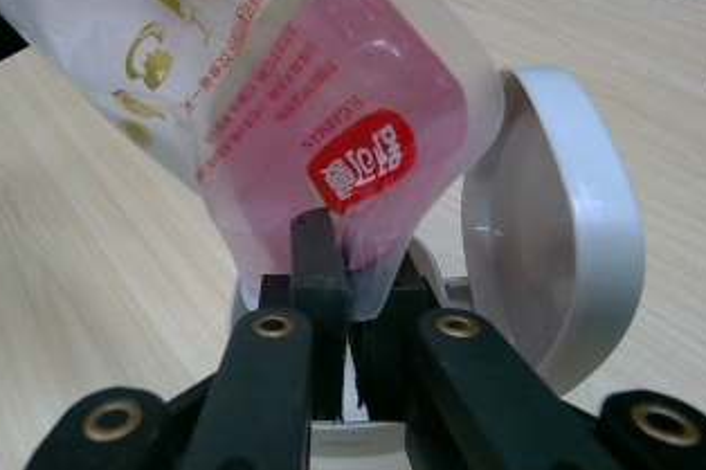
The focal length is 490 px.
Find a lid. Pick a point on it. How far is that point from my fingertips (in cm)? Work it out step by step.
Where the fingertips would meet: pixel (334, 246), depth ≈ 11.2 cm
Lid: pixel (529, 273), depth ≈ 14.2 cm
Forward = object depth - fingertip depth = 14.2 - 11.2 = 3.0 cm
Right of the fingertips ≈ 5.9 cm
Down from the fingertips ≈ 1.0 cm
Total distance = √(forward² + right² + down²) = √(3.0² + 5.9² + 1.0²) = 6.7 cm
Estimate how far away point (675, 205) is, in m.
0.285
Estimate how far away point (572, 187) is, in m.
0.091
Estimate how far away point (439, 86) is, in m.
0.087
